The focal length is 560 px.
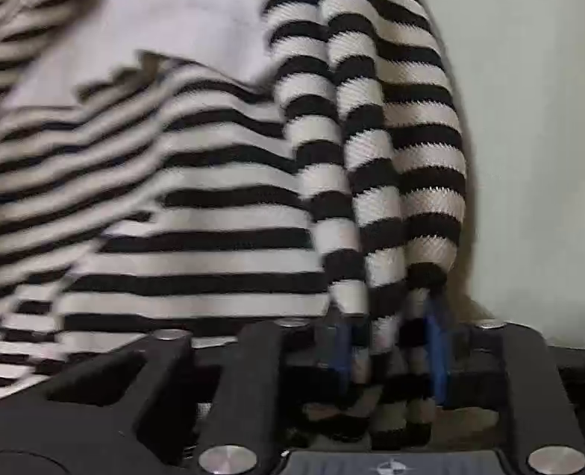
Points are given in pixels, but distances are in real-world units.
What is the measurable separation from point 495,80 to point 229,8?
0.133m

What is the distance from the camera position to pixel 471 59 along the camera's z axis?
0.219 meters

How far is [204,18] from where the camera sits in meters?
0.260

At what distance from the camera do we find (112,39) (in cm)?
28.2

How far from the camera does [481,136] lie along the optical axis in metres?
0.210

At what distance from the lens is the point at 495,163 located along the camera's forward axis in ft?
0.674

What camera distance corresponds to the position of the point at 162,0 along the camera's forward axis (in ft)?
0.901

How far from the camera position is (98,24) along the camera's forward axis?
0.289 metres

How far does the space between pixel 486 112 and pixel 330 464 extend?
0.602ft

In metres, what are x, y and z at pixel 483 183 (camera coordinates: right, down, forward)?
(0.073, -0.020, 0.206)

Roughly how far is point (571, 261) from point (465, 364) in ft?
0.390

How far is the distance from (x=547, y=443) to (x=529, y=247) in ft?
0.484

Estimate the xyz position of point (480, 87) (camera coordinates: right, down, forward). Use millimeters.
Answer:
(76, -61, 215)

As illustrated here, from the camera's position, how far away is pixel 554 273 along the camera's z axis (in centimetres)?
18.9

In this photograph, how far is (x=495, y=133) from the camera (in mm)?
208

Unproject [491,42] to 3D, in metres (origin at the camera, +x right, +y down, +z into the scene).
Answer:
(0.083, -0.083, 0.217)

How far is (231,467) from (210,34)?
0.231 metres
